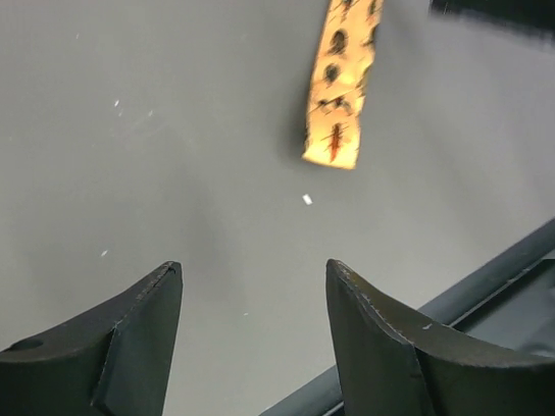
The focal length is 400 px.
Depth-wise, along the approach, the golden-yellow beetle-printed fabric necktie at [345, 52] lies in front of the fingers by 7.9 inches.
